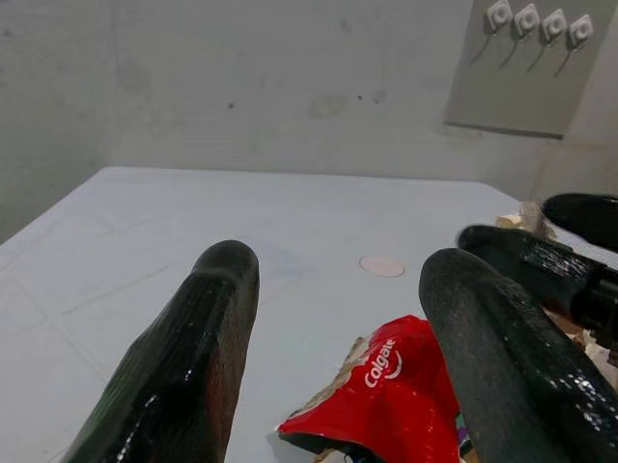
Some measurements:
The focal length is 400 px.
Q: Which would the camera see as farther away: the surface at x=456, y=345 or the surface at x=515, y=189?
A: The surface at x=515, y=189
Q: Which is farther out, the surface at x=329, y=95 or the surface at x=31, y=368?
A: The surface at x=329, y=95
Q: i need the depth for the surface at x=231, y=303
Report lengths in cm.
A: About 7.3 centimetres
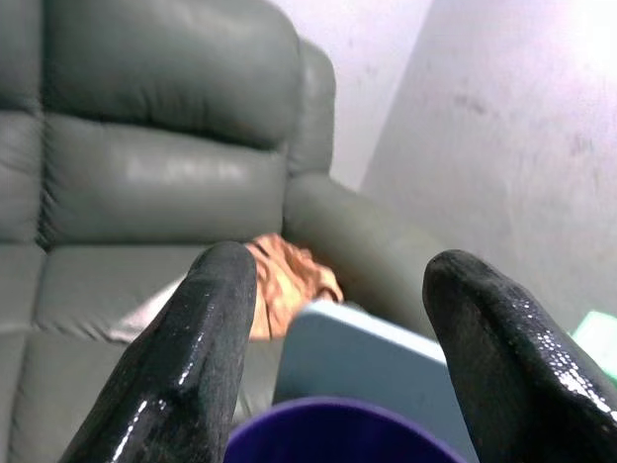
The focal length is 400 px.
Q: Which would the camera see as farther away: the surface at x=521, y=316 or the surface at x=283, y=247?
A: The surface at x=283, y=247
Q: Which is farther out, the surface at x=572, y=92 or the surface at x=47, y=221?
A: The surface at x=572, y=92
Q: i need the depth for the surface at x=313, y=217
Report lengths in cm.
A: About 96.0 centimetres
